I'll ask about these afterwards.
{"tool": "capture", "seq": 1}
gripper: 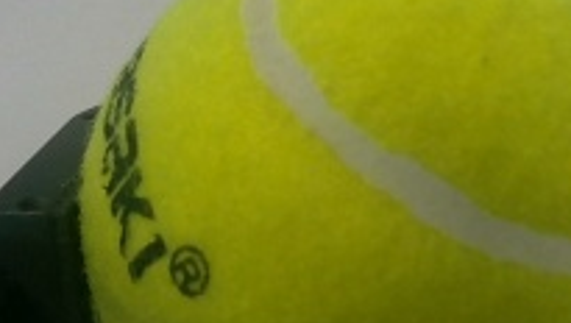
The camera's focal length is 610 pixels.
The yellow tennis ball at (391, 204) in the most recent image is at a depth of 5.4 cm.
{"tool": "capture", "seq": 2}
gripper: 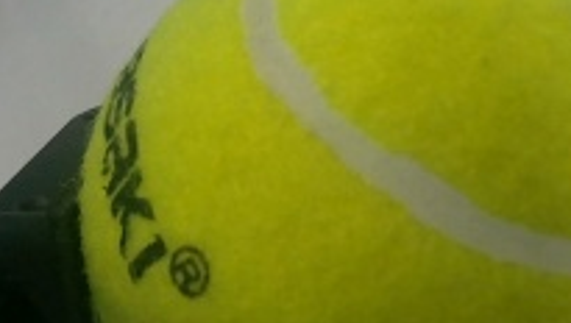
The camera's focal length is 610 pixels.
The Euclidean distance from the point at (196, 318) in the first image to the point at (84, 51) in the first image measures 12.1 cm.
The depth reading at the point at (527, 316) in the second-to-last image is 5.4 cm.
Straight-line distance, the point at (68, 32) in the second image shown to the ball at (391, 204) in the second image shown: 18.8 cm.
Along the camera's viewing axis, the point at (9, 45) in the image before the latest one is 16.8 cm out.
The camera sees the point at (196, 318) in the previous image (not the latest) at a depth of 5.8 cm.
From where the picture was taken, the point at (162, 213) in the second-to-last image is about 6.0 cm away.
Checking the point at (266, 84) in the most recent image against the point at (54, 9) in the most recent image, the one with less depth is the point at (266, 84) in the most recent image.
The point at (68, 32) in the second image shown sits 21.4 cm from the camera.
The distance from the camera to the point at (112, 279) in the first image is 6.4 cm.
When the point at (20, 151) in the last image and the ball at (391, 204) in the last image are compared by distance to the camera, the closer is the ball at (391, 204) in the last image.
